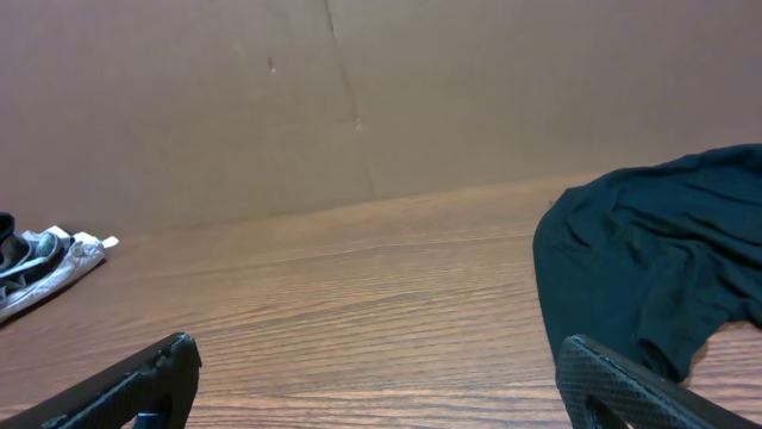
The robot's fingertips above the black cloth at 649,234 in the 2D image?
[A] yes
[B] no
[B] no
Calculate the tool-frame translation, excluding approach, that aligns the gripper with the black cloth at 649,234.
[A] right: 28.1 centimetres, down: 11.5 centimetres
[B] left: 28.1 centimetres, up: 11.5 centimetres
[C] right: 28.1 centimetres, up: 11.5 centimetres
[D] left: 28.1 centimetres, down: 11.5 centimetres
[A] right: 28.1 centimetres, down: 11.5 centimetres
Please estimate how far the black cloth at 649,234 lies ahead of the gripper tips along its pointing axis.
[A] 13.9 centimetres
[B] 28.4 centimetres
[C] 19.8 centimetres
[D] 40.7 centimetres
[B] 28.4 centimetres
